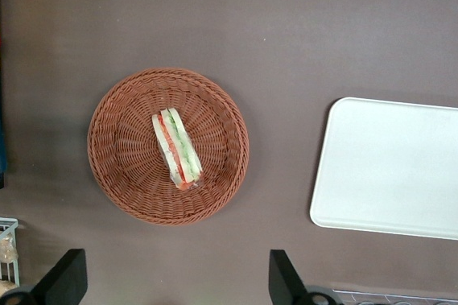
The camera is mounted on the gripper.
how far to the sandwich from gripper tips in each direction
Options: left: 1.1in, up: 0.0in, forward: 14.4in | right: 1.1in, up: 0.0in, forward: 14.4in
left: 1.1in, up: 0.0in, forward: 14.4in

